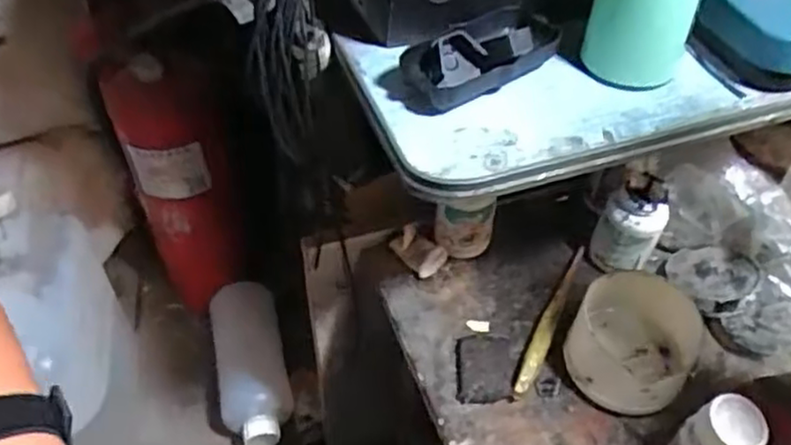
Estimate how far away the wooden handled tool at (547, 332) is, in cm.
56.7
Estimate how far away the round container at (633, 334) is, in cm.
53.2
